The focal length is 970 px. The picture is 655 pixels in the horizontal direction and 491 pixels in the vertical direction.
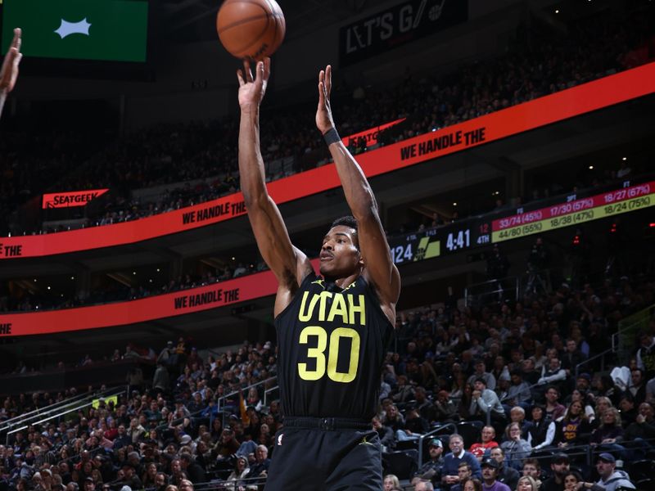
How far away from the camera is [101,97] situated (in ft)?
130

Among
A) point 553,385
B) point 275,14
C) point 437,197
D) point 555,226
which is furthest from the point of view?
point 437,197

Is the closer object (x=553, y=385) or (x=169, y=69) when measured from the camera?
(x=553, y=385)

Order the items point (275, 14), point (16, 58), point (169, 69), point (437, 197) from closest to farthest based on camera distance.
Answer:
1. point (16, 58)
2. point (275, 14)
3. point (437, 197)
4. point (169, 69)

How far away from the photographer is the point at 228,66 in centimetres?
3834

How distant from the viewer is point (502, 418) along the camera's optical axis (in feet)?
42.5

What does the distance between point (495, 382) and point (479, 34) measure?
757 inches

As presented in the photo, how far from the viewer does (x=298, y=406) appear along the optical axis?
4.28m

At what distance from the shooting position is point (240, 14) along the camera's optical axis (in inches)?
226

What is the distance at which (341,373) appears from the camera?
4277 mm

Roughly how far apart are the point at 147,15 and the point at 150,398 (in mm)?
16917

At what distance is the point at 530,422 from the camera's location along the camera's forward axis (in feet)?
38.8

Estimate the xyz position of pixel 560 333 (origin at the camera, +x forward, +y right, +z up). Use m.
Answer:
(16.28, 3.90, -1.47)

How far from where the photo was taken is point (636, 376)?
12.1 metres

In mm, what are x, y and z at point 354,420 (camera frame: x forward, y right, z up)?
(4242, 116, -762)

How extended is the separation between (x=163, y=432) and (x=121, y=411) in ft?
12.4

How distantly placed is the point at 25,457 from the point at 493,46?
18610mm

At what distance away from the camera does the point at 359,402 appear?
14.0 feet

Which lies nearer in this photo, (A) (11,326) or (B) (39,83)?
(A) (11,326)

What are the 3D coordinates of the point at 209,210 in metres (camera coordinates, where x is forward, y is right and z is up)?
(29.69, -3.61, 1.06)

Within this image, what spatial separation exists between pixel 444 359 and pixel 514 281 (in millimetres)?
6905

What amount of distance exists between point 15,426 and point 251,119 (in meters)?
24.3

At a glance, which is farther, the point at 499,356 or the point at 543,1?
the point at 543,1
